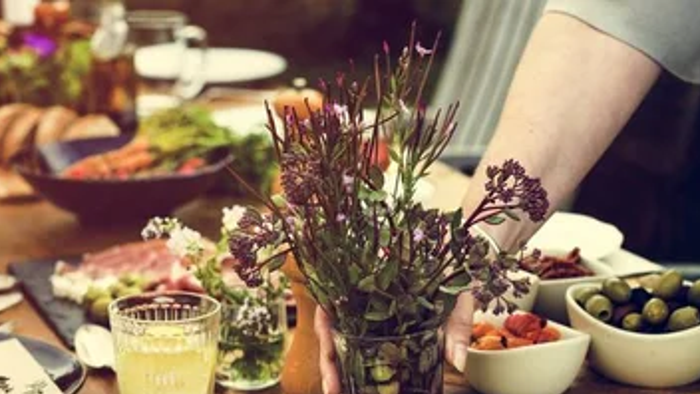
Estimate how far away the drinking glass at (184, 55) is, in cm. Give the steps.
Edges: (144, 10), (144, 116)
True size across the line of sight ≈ 21.6 cm
Size in the image = 116 - 10 = 106 px
Focal length ≈ 1500 px
Distance from the camera = focal length · true size / size in the image = 1500 · 21.6 / 106 = 305.7 cm
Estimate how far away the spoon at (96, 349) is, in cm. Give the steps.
Edges: (93, 324), (93, 368)
True size across the line of sight ≈ 5.1 cm
Size in the image = 368 - 324 = 44 px
Distance from the camera = focal length · true size / size in the image = 1500 · 5.1 / 44 = 173.9 cm
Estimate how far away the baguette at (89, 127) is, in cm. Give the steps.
Edges: (60, 137), (119, 131)
True size across the line of sight ≈ 10.8 cm
Size in the image = √((119 - 60)² + (137 - 131)²) = 59 px
Distance from the camera = focal length · true size / size in the image = 1500 · 10.8 / 59 = 274.6 cm
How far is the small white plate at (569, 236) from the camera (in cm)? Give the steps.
Edges: (539, 229), (623, 243)
True size across the line of sight ≈ 11.7 cm
Size in the image = √((623 - 539)² + (243 - 229)²) = 85 px
Distance from the camera = focal length · true size / size in the image = 1500 · 11.7 / 85 = 206.5 cm
